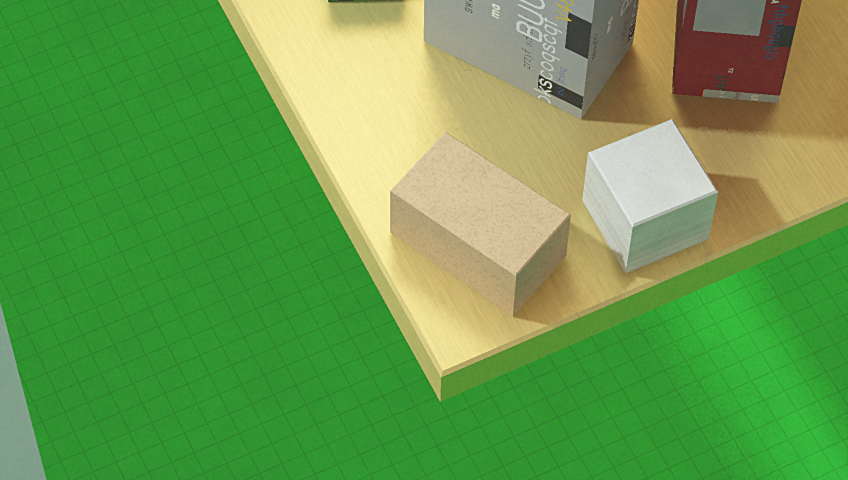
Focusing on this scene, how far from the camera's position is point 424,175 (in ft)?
4.22

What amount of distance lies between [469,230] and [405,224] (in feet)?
0.14

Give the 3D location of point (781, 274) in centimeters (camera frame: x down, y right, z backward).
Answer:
(3.0, 30.6, -224.7)

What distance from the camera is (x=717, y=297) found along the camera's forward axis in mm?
2235

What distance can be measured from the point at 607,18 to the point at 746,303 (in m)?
0.96

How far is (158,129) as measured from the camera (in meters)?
2.31

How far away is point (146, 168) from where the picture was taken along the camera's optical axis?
2.29 metres

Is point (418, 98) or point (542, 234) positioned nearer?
point (542, 234)

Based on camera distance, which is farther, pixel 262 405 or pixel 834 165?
pixel 262 405

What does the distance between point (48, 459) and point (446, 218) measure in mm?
950

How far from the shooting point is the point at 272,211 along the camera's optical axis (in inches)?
89.51

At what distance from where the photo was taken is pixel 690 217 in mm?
1288

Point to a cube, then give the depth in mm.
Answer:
[649, 195], 1276 mm

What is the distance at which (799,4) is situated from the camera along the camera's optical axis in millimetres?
1286

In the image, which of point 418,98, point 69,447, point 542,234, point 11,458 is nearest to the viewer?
point 11,458

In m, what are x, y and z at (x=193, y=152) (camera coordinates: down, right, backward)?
(-0.077, -0.202, -2.304)

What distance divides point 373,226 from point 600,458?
87.3 centimetres

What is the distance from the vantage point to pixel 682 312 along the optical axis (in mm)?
2227
